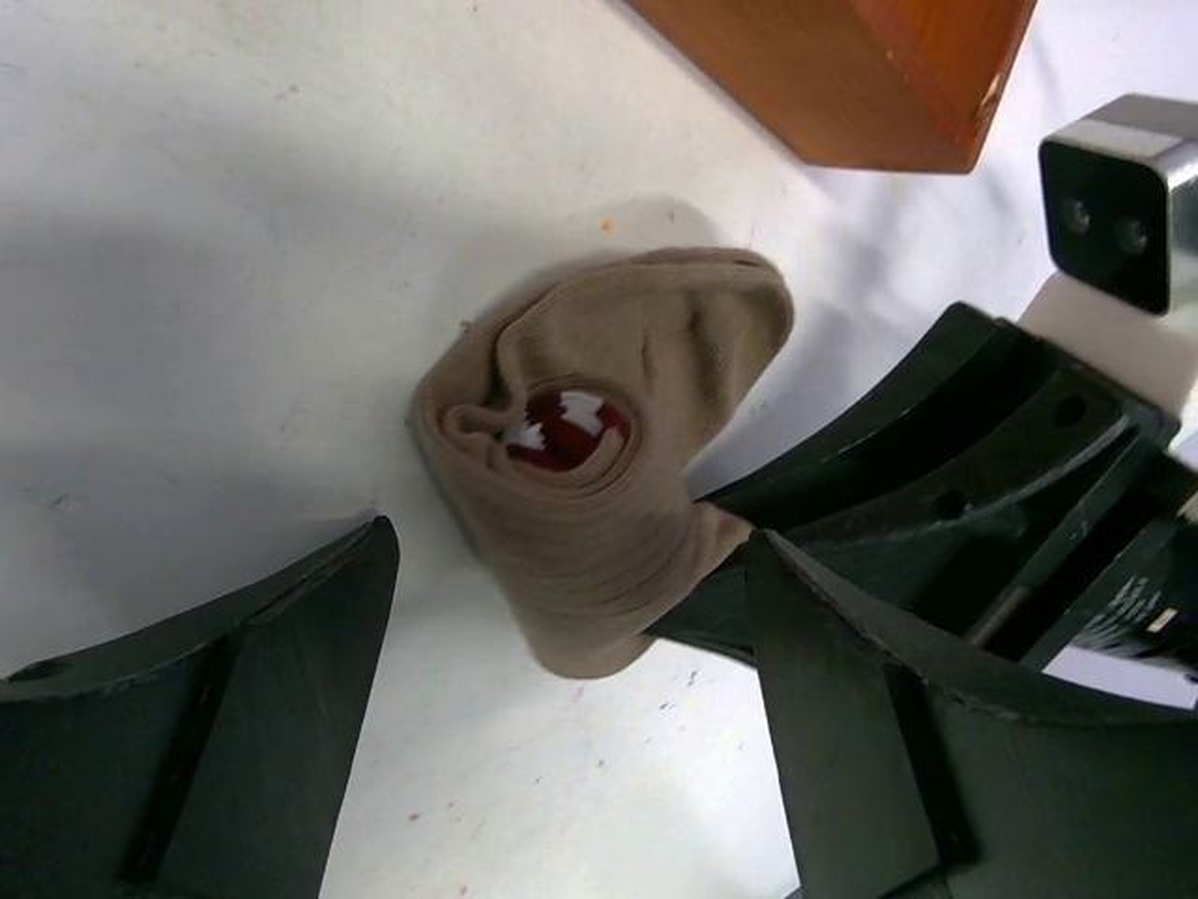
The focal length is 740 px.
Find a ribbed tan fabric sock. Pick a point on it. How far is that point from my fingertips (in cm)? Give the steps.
Where the fingertips would meet: pixel (567, 541), depth ~ 14.9 cm
Ribbed tan fabric sock: pixel (596, 547), depth ~ 16.2 cm
Forward = object depth - fingertip depth = 16.2 - 14.9 = 1.3 cm
Right of the fingertips ~ 0.6 cm
Down from the fingertips ~ 0.3 cm
Distance = sqrt(forward**2 + right**2 + down**2) = sqrt(1.3**2 + 0.6**2 + 0.3**2) = 1.5 cm
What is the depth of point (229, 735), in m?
0.08
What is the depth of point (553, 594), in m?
0.17
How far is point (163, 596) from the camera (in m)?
0.13
